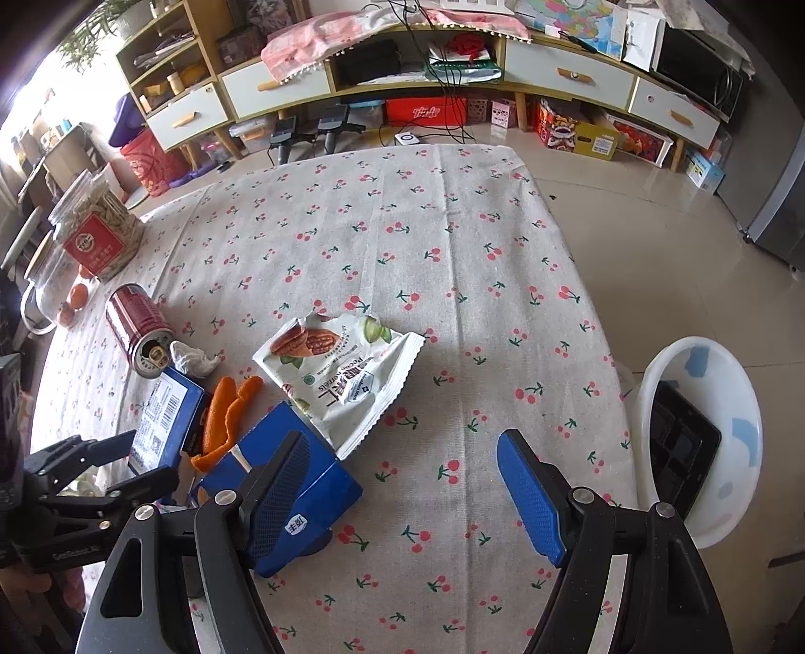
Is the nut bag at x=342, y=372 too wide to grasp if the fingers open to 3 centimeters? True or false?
true
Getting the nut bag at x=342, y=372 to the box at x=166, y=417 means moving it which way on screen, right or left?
left
